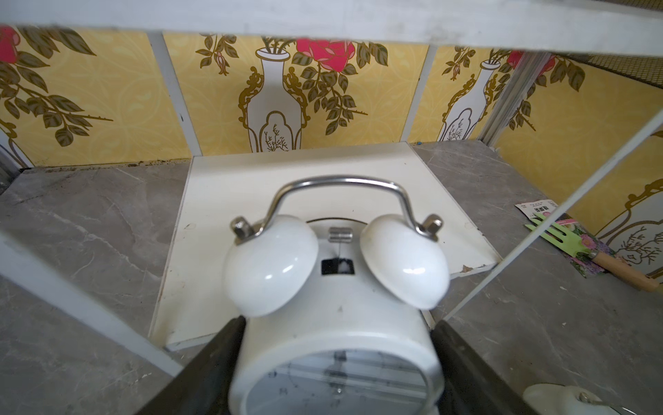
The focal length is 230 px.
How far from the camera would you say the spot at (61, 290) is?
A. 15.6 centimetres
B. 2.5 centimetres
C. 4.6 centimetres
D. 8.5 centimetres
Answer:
D.
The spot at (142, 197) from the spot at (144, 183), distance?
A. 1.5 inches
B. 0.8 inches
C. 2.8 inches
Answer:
A.
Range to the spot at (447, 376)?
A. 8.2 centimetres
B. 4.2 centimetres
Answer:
A.
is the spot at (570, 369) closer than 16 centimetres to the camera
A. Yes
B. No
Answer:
B.
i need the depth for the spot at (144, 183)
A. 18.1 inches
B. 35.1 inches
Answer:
A.
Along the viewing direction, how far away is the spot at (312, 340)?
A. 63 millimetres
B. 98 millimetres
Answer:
A.
